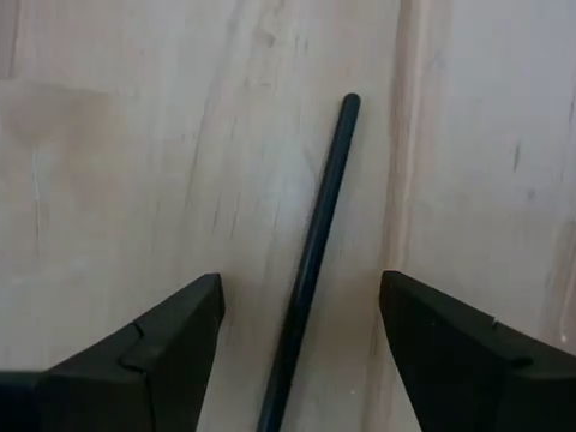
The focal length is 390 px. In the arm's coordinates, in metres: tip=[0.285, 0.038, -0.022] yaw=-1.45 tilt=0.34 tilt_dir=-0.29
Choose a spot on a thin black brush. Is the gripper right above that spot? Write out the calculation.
Thin black brush: pixel (316, 235)
Where the gripper would land: (300, 287)
Offset right in the picture ≈ 0.003 m
Offset up in the picture ≈ 0.016 m
Picture right, in the arm's axes = (cos(yaw), sin(yaw)) = (cos(-1.45), sin(-1.45)) = (0.121, -0.993)
Picture up, in the arm's axes = (-sin(yaw), cos(yaw)) = (0.993, 0.121)
Move = offset right × picture right + offset up × picture up = 0.003 × (0.121, -0.993) + 0.016 × (0.993, 0.121) = (0.016, -0.001) m
Goal = tip + move = (0.285, 0.038) + (0.016, -0.001) = (0.301, 0.037) m
Length of the move = √(0.016² + (-0.001)²) = 0.016 m
Lined up (within 0.02 m)? 0.016 < 0.02, so yes
